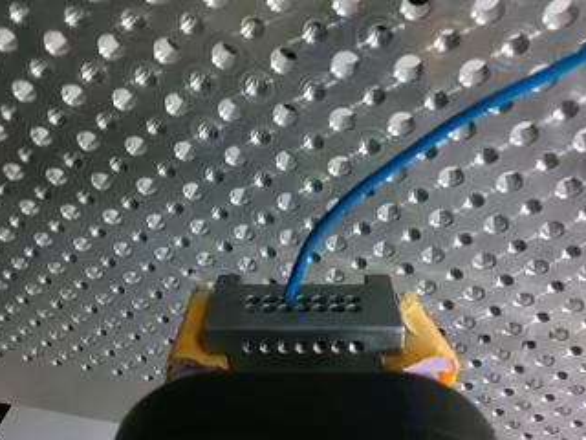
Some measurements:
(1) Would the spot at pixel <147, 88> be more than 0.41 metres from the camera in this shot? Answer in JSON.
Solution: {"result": false}
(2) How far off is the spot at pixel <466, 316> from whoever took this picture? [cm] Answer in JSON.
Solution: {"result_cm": 24.6}
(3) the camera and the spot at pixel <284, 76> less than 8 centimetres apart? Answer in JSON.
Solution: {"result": false}
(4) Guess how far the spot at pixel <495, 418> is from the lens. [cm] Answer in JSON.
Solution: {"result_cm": 29.6}
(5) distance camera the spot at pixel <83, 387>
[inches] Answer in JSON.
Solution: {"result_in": 14.1}
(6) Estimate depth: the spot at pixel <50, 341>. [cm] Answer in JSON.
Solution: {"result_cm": 33.2}
